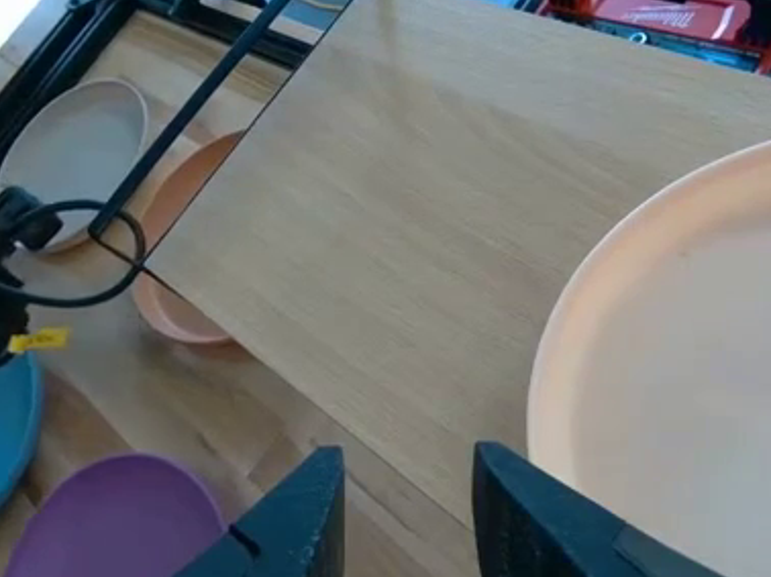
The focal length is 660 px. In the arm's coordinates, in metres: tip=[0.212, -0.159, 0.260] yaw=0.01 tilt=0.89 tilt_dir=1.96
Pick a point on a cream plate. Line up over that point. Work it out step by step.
Cream plate: at (757, 386)
Spot straight below the gripper: (543, 568)
Offset right in the picture ~ 0.073 m
Offset up in the picture ~ 0.050 m
Picture right, in the arm's axes = (cos(yaw), sin(yaw)) = (cos(0.01), sin(0.01)) = (1.000, 0.010)
Picture up, in the arm's axes = (-sin(yaw), cos(yaw)) = (-0.010, 1.000)
Move = offset right * picture right + offset up * picture up = 0.073 * (1.000, 0.010) + 0.050 * (-0.010, 1.000) = (0.072, 0.051) m
New position = tip + move = (0.212, -0.159) + (0.072, 0.051) = (0.284, -0.108) m
Length of the move = sqrt(0.072**2 + 0.051**2) = 0.088 m
Lined up before the move (within 0.02 m)? 0.088 >= 0.02, so no
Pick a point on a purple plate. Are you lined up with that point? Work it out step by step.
Purple plate: at (127, 522)
Spot straight below the gripper: (543, 568)
Offset right in the picture ~ -0.301 m
Offset up in the picture ~ 0.065 m
Picture right, in the arm's axes = (cos(yaw), sin(yaw)) = (cos(0.01), sin(0.01)) = (1.000, 0.010)
Picture up, in the arm's axes = (-sin(yaw), cos(yaw)) = (-0.010, 1.000)
Move = offset right * picture right + offset up * picture up = -0.301 * (1.000, 0.010) + 0.065 * (-0.010, 1.000) = (-0.302, 0.062) m
New position = tip + move = (0.212, -0.159) + (-0.302, 0.062) = (-0.090, -0.097) m
Length of the move = sqrt((-0.302)**2 + 0.062**2) = 0.308 m
Lined up (within 0.02 m)? 0.308 >= 0.02, so no
